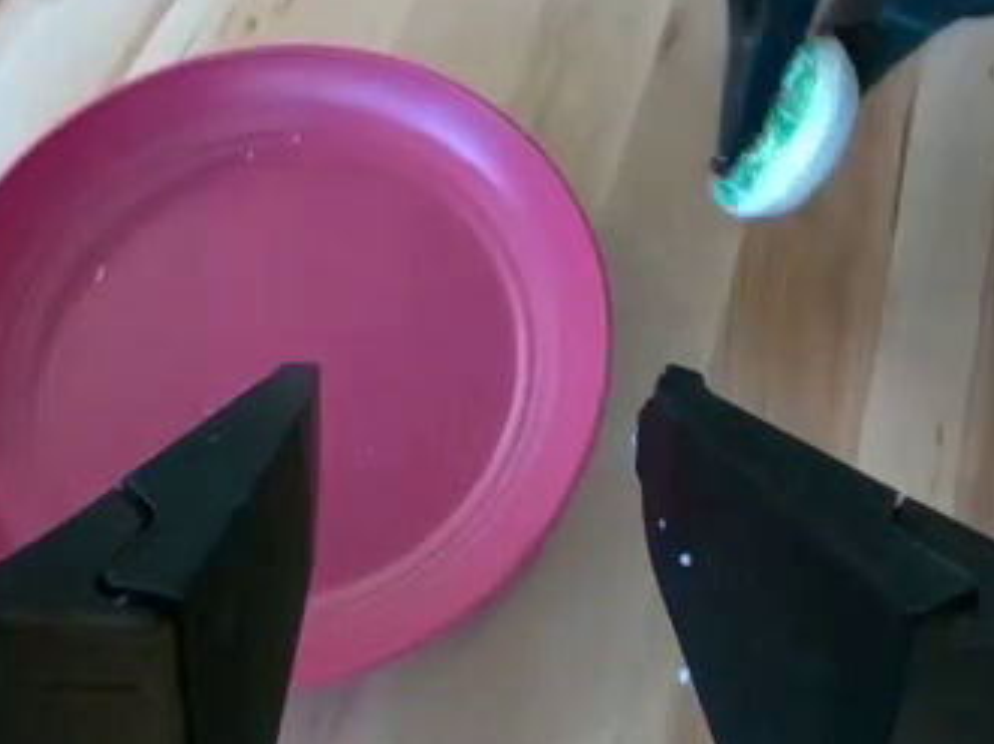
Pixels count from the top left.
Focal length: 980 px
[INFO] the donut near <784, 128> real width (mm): 21
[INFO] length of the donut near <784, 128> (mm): 48
